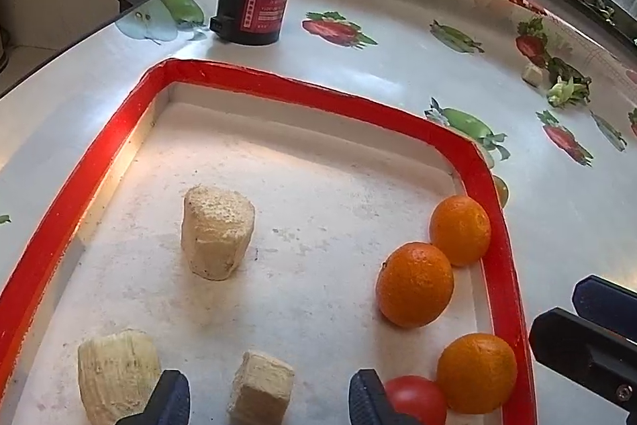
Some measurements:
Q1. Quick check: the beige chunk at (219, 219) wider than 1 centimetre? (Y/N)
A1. Y

